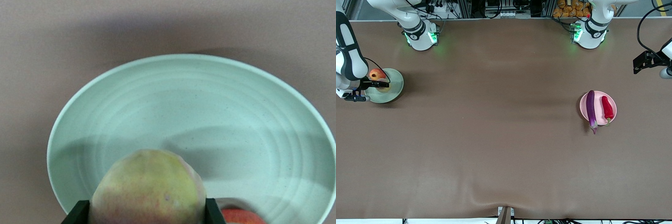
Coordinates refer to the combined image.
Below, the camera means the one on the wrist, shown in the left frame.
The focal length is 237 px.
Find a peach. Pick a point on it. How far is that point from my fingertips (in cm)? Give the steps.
Where the fingertips would meet: pixel (147, 214), depth ≈ 16.4 cm
Peach: pixel (147, 210), depth ≈ 12.8 cm
Forward = object depth − fingertip depth = 12.8 − 16.4 = -3.6 cm
Right of the fingertips ≈ 0.2 cm
Down from the fingertips ≈ -1.5 cm
Distance = √(forward² + right² + down²) = √((-3.6)² + 0.2² + (-1.5)²) = 3.9 cm
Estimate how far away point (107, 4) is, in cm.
15.0
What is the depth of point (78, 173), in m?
0.21
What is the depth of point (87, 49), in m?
0.17
